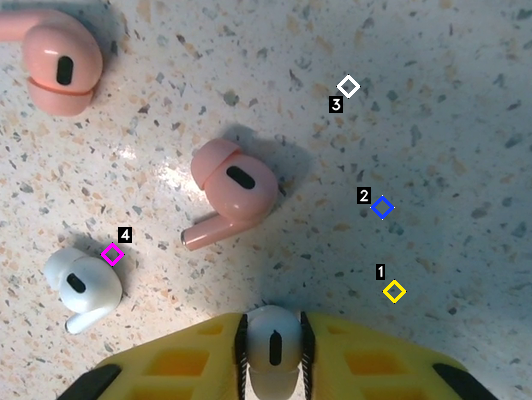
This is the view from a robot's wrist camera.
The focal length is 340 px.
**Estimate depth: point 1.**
roughly 0.086 m

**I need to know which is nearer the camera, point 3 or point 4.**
point 3

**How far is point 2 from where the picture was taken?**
roughly 0.079 m

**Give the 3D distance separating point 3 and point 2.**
roughly 0.029 m

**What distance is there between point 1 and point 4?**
roughly 0.082 m

